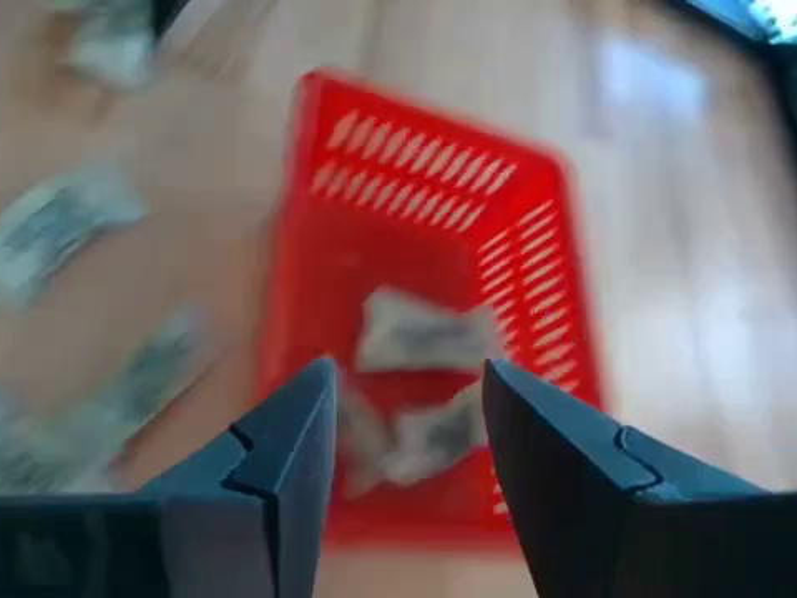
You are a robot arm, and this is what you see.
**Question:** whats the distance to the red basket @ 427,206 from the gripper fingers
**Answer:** It's 0.138 m.

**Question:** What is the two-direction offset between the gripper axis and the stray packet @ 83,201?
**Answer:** The gripper should go 0.111 m left and 0.021 m up.

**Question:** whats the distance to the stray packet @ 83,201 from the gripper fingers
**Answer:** It's 0.146 m.

